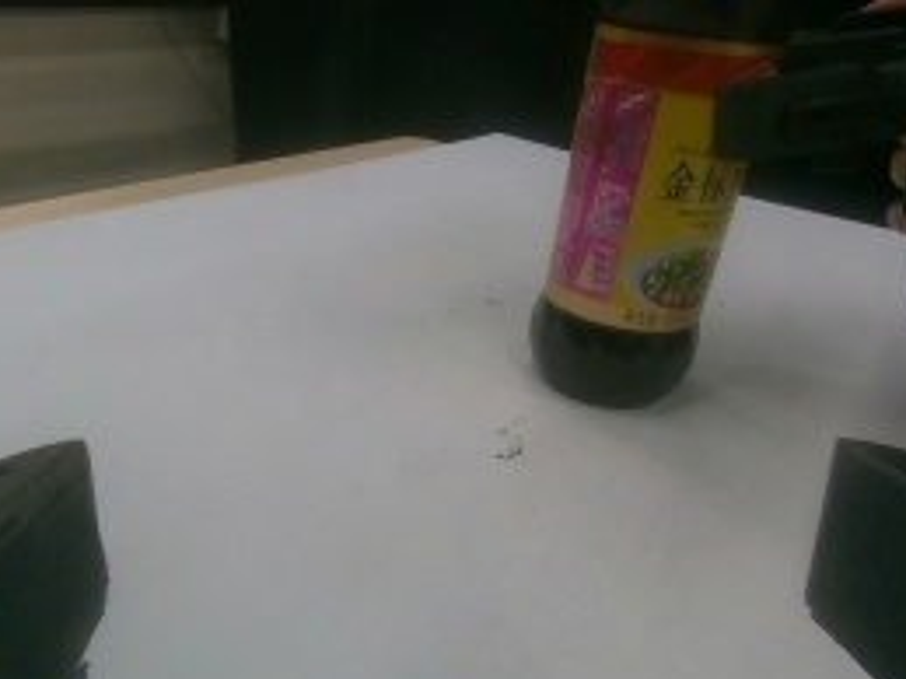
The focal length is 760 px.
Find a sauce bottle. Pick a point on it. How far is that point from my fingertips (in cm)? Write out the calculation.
Where the fingertips would meet: at (442, 470), depth: about 11.4 cm
Sauce bottle: at (641, 194), depth: about 25.8 cm
Ahead = object depth - fingertip depth = 25.8 - 11.4 = 14.4 cm
Right of the fingertips: about 8.0 cm
Down from the fingertips: about -8.4 cm
Total distance = sqrt(ahead^2 + right^2 + down^2) = sqrt(14.4^2 + 8.0^2 + (-8.4)^2) = 18.5 cm
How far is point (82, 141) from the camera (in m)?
1.57
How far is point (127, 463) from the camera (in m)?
0.24
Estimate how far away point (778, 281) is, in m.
0.43
